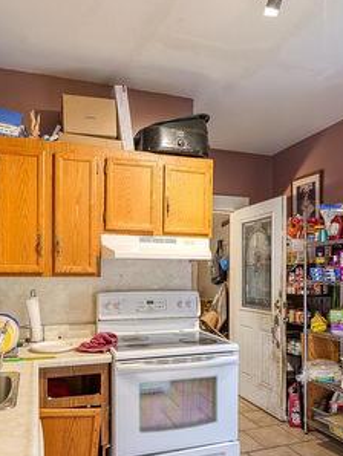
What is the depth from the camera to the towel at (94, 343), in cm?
223.6
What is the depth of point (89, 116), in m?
2.475
